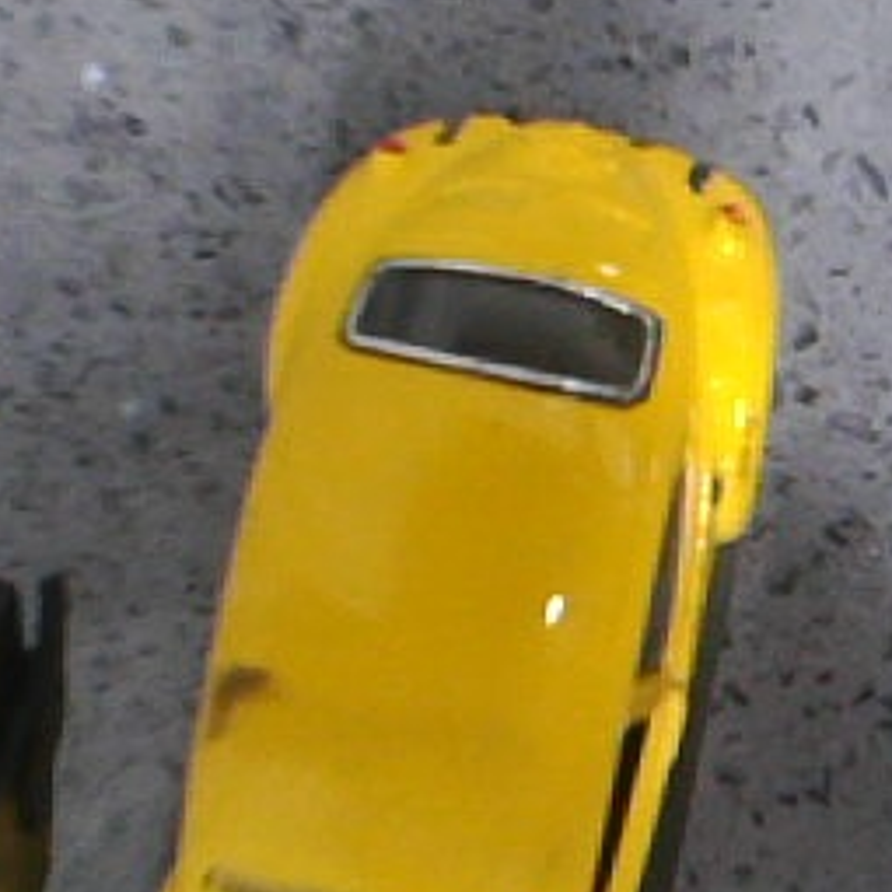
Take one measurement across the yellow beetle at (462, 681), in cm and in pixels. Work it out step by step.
Physical size ≈ 4.1 cm
Opposite edges: (220, 633), (696, 728)
Size in pixels = √((696 − 220)² + (728 − 633)²) = 485 px
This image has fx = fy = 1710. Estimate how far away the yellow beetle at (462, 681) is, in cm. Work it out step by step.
Distance = focal length × physical size / size in pixels = 1710 × 4.1 / 485 = 14.5 cm
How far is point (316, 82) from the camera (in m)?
0.18
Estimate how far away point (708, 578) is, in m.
0.15
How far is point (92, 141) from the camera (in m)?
0.18
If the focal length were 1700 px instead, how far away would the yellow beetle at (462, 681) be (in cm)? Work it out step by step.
Distance = focal length × physical size / size in pixels = 1700 × 4.1 / 485 = 14.4 cm
